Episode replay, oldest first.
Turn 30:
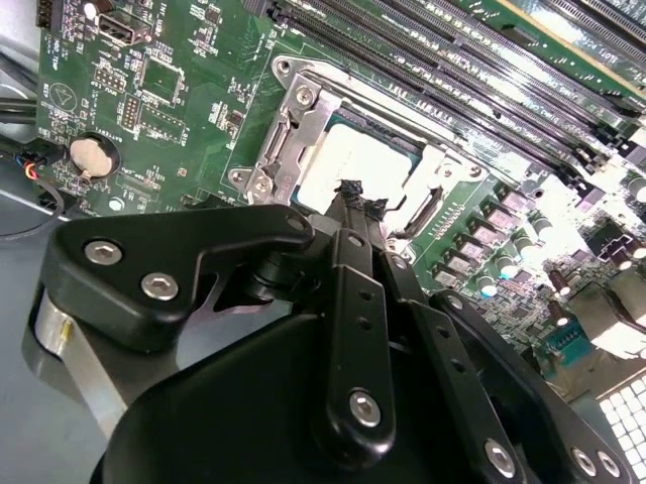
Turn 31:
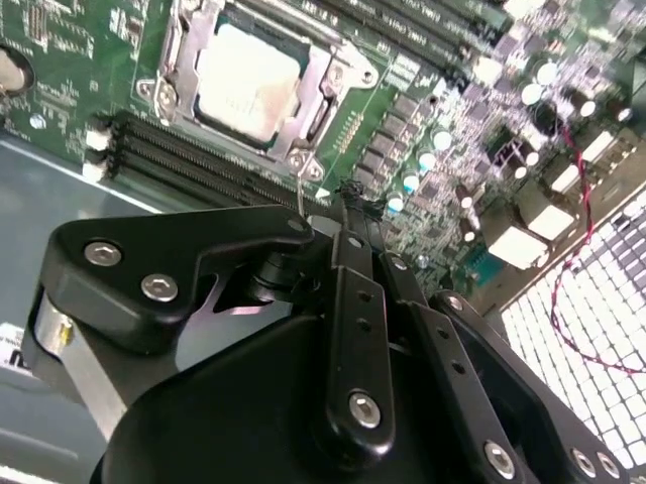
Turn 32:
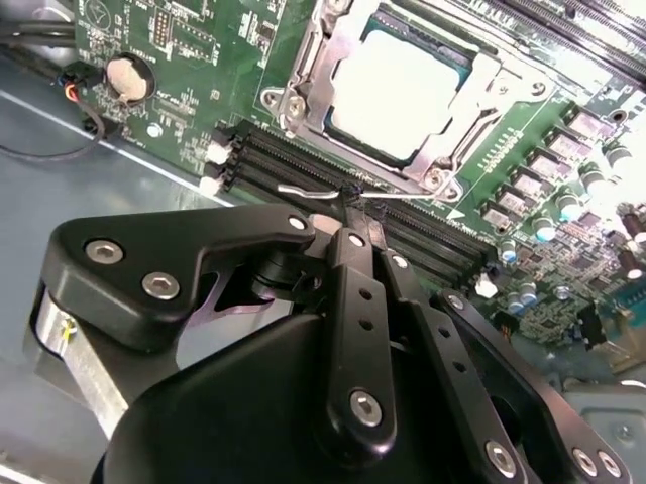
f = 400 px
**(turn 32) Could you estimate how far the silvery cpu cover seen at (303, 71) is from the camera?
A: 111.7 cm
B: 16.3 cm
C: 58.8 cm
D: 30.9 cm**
B: 16.3 cm

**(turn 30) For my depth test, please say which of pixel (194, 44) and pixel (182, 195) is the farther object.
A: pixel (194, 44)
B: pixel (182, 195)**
B: pixel (182, 195)

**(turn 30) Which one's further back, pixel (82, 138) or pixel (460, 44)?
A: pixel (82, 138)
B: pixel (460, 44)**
A: pixel (82, 138)

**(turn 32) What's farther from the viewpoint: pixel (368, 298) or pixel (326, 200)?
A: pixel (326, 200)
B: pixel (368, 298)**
A: pixel (326, 200)

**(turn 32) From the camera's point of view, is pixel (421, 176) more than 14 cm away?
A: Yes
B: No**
A: Yes

